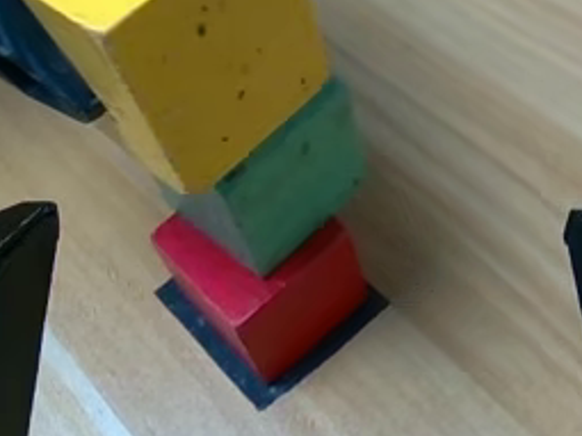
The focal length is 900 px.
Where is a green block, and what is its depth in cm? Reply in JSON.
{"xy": [295, 181], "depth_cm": 21.6}
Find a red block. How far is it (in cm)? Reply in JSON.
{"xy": [268, 295], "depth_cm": 22.8}
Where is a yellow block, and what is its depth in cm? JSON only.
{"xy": [215, 49], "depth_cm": 17.1}
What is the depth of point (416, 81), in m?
0.305
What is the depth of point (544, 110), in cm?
28.5
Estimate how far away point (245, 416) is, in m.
0.252
